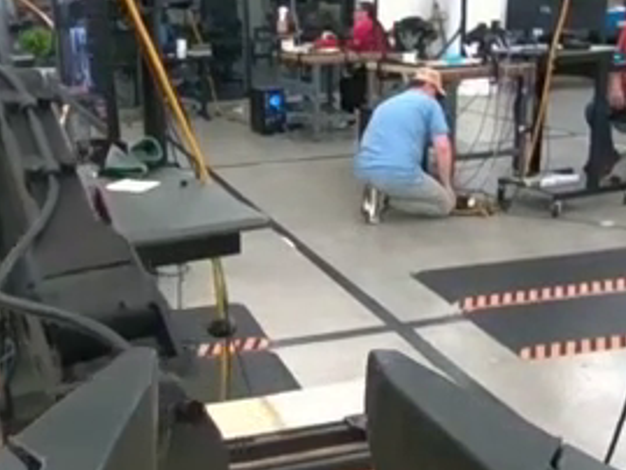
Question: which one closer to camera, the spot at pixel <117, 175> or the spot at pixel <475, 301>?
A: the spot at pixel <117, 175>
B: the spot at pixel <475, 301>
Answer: A

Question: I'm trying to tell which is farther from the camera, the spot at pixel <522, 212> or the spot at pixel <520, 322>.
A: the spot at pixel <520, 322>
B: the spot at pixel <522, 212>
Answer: B

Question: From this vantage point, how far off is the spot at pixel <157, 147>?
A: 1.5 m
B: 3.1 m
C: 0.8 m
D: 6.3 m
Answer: A

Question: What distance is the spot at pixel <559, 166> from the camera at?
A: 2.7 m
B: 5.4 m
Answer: B

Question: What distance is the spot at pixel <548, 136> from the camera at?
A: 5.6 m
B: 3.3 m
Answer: A

